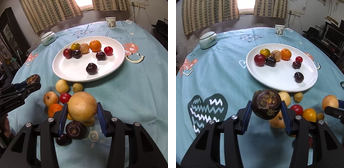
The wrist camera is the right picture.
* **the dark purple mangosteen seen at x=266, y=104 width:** 0.042m.
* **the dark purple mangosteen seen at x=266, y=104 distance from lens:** 0.103m.
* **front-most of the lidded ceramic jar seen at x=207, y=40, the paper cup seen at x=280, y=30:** The lidded ceramic jar.
